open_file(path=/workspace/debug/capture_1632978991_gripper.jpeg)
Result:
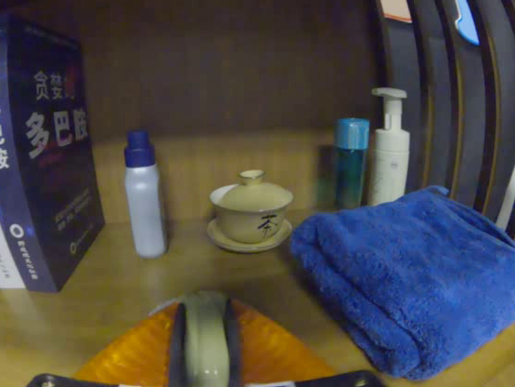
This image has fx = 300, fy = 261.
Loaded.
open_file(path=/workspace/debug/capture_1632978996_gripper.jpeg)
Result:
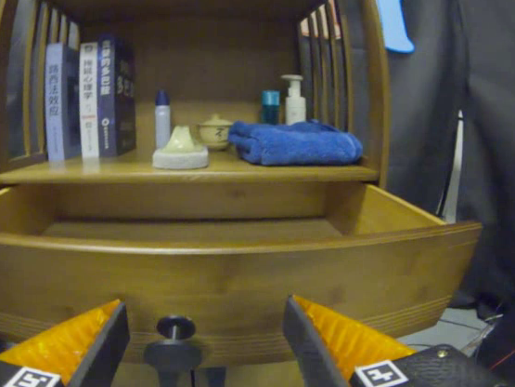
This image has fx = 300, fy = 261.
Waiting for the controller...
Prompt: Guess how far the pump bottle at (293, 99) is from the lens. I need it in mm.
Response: 600 millimetres.

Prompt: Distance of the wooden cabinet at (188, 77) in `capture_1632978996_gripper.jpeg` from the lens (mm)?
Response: 624 millimetres.

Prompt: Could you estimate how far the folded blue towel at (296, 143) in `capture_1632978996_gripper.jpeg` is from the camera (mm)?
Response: 397 millimetres.

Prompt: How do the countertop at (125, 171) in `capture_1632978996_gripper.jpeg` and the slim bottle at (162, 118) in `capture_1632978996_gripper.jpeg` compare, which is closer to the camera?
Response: The countertop.

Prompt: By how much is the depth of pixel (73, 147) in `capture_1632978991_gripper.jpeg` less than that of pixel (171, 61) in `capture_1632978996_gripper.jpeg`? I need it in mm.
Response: 342 millimetres.

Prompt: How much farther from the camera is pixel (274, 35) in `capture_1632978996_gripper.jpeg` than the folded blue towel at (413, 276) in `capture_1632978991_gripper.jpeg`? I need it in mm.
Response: 472 millimetres.

